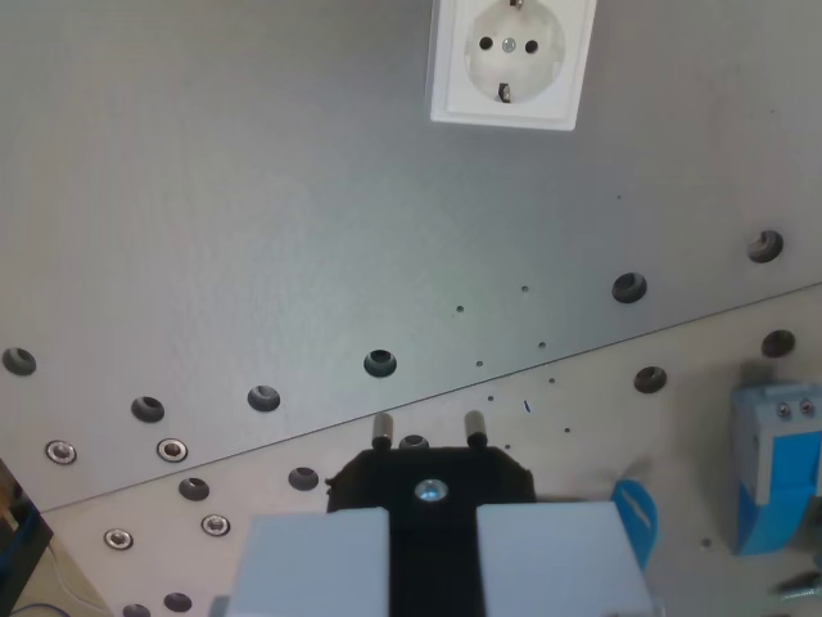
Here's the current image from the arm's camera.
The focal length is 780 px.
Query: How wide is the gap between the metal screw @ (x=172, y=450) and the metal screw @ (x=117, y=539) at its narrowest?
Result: 6.5 cm
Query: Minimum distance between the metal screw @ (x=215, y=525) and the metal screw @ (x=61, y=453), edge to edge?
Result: 8.3 cm
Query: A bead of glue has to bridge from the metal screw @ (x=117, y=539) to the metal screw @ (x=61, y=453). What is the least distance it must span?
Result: 5.4 cm
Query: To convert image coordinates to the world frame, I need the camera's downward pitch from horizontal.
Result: 64 deg
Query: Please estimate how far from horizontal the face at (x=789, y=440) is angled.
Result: 4 deg
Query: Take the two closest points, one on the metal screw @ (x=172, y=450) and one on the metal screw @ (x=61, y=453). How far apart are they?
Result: 4.8 cm
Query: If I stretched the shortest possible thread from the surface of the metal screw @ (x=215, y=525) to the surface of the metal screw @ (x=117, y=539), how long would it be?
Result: 4.5 cm
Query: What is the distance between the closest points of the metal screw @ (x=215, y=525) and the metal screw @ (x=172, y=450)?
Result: 4.4 cm
